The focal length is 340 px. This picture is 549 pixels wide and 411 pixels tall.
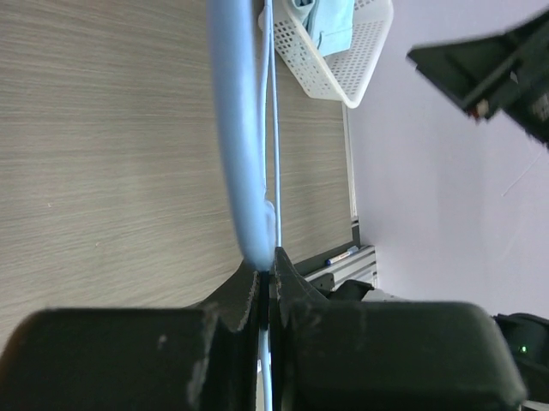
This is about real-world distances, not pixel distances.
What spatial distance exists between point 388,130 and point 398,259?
336 mm

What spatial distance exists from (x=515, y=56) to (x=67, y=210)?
0.475 meters

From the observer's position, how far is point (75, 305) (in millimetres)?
396

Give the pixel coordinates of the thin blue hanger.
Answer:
(236,129)

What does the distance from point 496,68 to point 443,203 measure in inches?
21.42

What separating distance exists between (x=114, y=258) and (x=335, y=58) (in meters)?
0.646

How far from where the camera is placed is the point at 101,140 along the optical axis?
418 mm

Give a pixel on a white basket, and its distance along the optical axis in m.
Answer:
[354,68], 0.726 m

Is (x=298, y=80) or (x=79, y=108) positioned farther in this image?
(x=298, y=80)

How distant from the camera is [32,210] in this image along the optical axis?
366mm

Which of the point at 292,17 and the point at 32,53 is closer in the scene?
the point at 32,53

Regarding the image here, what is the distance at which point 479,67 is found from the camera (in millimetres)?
297

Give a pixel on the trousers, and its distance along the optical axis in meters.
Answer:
(326,21), 0.665 meters

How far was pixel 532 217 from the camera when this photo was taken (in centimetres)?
66.9

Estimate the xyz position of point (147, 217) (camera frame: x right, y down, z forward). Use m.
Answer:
(-0.176, 0.014, 0.460)

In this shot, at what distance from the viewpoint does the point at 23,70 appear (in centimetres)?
36.1

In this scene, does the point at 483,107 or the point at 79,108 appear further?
the point at 79,108

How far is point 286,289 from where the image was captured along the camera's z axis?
9.1cm

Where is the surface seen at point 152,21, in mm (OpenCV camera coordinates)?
(-173, -260, 467)

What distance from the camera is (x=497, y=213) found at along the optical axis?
2.330 feet
